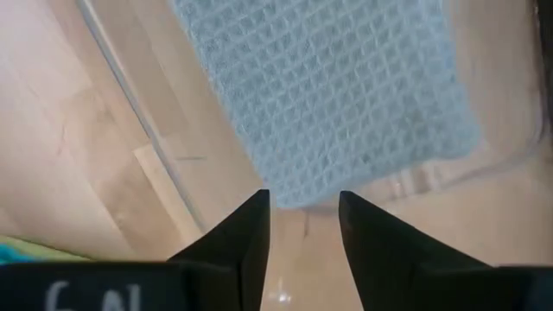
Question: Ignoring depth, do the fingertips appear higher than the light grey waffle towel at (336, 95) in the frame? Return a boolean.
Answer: False.

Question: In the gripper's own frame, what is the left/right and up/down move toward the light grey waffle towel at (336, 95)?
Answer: Right: 2.1 centimeters; up: 3.3 centimeters.

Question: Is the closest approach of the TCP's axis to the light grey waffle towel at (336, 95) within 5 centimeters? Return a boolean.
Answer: True

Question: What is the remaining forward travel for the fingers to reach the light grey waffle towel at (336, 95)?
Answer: 5.7 centimeters.

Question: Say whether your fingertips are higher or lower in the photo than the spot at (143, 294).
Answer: Higher.

